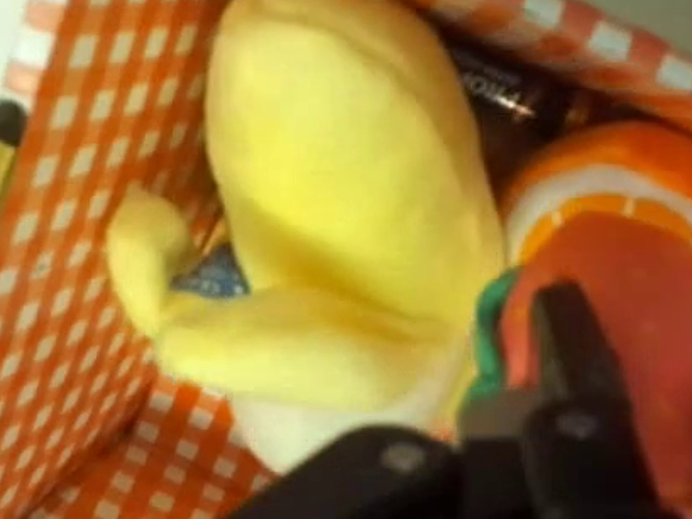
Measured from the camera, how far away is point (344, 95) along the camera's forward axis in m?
0.200

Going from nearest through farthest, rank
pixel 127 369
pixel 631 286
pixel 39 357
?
1. pixel 631 286
2. pixel 39 357
3. pixel 127 369

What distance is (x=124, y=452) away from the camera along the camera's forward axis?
306 mm

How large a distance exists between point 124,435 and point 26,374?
0.265 feet

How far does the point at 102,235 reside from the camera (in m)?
0.230

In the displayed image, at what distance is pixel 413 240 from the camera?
0.710 ft

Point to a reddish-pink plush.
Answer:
(623,266)

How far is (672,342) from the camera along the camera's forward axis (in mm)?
152

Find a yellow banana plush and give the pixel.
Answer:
(346, 127)

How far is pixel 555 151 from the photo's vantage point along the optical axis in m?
0.240

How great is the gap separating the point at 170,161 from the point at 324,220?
0.044 meters

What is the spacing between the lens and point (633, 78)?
0.599 ft

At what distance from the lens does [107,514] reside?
0.289 meters

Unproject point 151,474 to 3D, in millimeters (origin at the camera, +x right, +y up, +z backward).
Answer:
(-47, -52, -304)

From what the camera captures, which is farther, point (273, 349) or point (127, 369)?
point (127, 369)

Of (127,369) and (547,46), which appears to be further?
(127,369)

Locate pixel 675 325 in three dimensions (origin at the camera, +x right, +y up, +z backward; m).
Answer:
(0.041, -0.008, -0.154)

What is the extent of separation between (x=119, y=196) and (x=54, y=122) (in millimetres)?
37

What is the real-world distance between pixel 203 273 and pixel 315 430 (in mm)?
38
